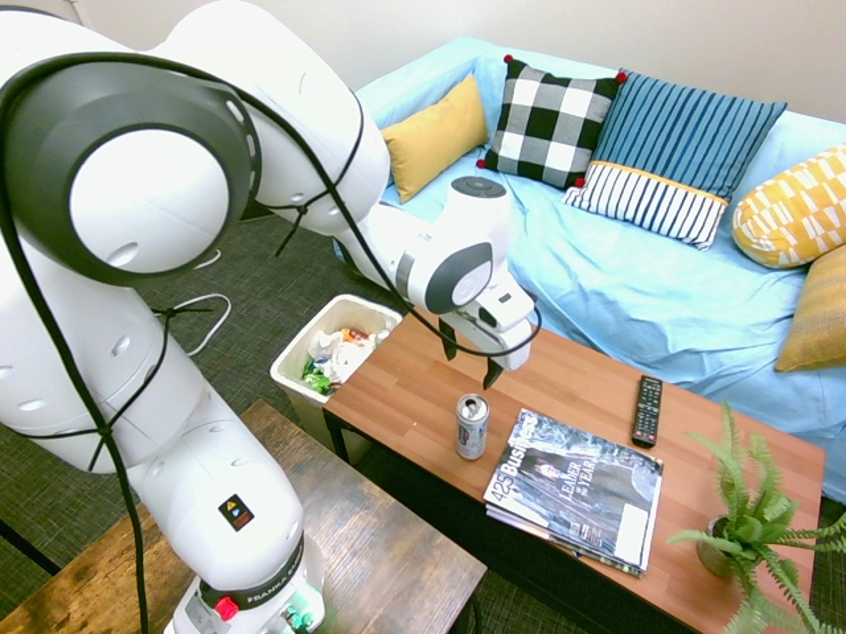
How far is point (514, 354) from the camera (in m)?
0.71
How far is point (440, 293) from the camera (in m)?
0.59
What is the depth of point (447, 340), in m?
0.86
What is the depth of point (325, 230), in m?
0.43
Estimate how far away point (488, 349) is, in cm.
75.7
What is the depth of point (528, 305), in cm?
69.8
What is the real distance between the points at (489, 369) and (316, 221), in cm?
45.6
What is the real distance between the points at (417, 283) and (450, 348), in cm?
29.0
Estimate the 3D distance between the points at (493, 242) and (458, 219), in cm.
6.2
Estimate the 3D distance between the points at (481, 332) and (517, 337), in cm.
6.4
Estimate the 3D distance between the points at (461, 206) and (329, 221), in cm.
23.5
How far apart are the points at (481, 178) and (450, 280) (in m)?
0.15
